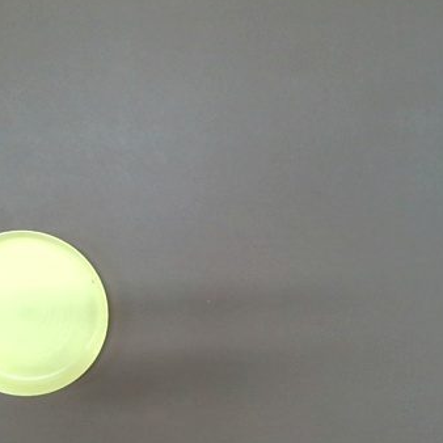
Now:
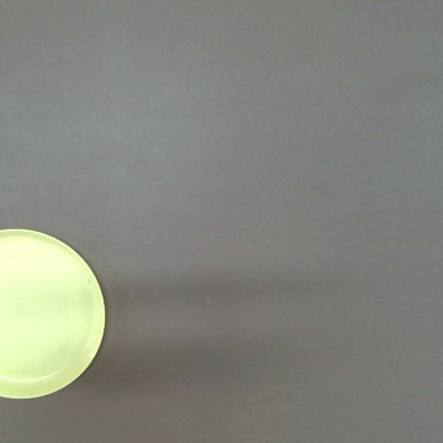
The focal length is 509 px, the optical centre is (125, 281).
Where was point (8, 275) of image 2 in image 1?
[14, 276]
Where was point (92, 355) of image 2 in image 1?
[95, 354]
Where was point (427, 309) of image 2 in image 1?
[422, 311]
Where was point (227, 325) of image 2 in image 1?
[227, 325]
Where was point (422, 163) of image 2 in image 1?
[415, 168]
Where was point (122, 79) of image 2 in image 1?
[126, 87]
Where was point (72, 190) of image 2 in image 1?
[77, 193]
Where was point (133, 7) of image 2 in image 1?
[136, 18]
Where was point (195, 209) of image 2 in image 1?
[196, 212]
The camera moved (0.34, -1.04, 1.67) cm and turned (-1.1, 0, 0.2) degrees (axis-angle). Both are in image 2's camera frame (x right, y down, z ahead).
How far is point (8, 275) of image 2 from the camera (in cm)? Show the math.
In image 1: (14, 276)
Lens distortion: small
Corrected for the turn = (14, 276) rotated by (1.1, 0, -0.2) degrees = (14, 267)
Disparity in y = 267 − 275 = -8 px, too small to triangulate
Estimated depth ≈ 54.7 cm
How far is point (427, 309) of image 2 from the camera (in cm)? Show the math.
In image 1: (422, 311)
Lens distortion: small
Corrected for the turn = (422, 311) rotated by (1.1, 0, -0.2) degrees = (422, 300)
Disparity in y = 300 − 309 = -9 px, too small to triangulate
Estimated depth ≈ 56.1 cm
